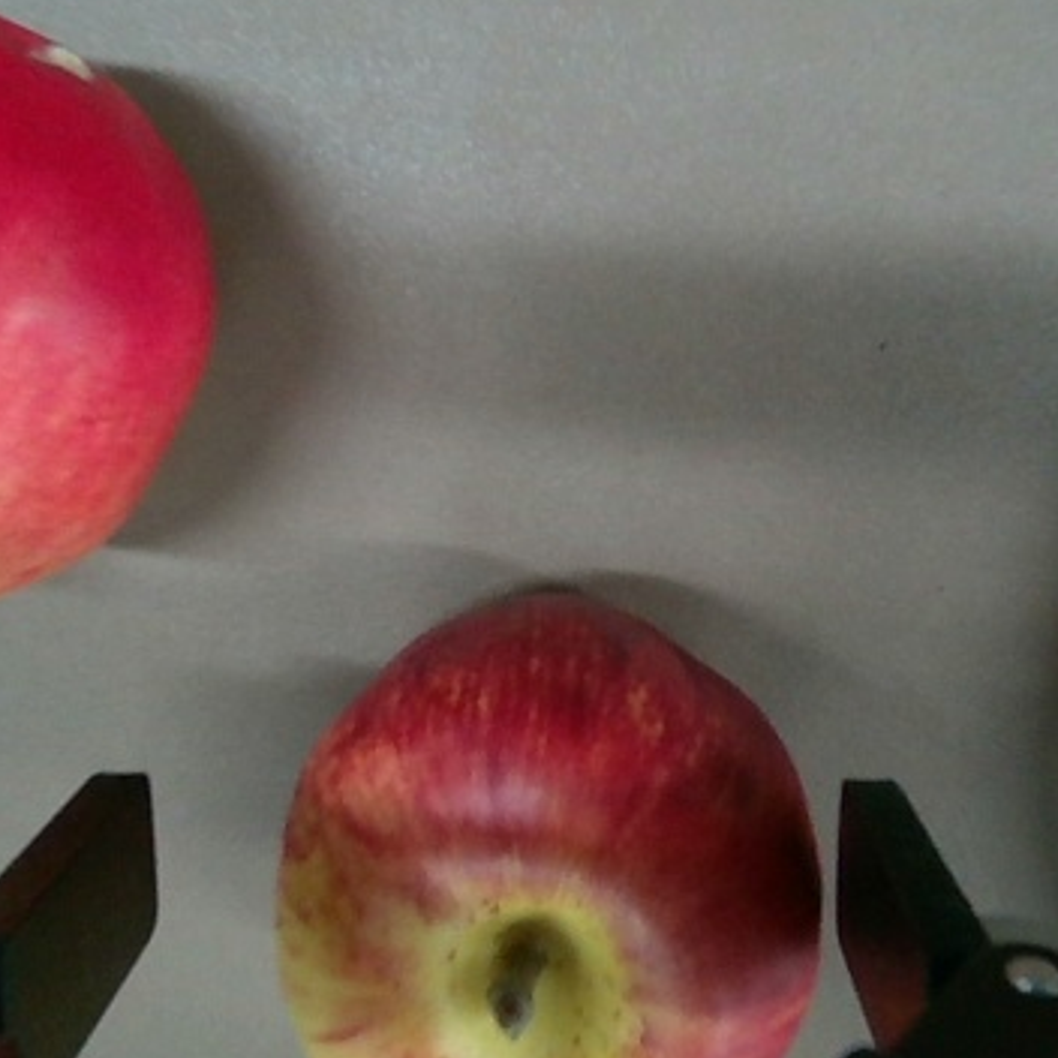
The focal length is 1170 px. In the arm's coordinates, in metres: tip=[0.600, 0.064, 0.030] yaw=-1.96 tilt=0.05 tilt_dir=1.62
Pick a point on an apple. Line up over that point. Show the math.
Apple: at (545, 873)
Where the gripper would land: (495, 843)
Offset right in the image: about 0.010 m
Offset up in the image: about 0.010 m, ignoring height (the point only appears below the landing spot because of the viewpoint)
Image right, in the arm's axes = (cos(yaw), sin(yaw)) = (cos(-1.96), sin(-1.96)) = (-0.379, -0.925)
Image up, in the arm's axes = (-sin(yaw), cos(yaw)) = (0.925, -0.379)
Move = offset right * image right + offset up * image up = 0.010 * (-0.379, -0.925) + 0.010 * (0.925, -0.379) = (0.005, -0.013) m
Target = tip + move = (0.600, 0.064) + (0.005, -0.013) = (0.605, 0.051) m
Distance to move = sqrt(0.005^2 + (-0.013)^2) = 0.014 m
Lined up before the move (within 0.02 m)? 0.014 < 0.02, so yes
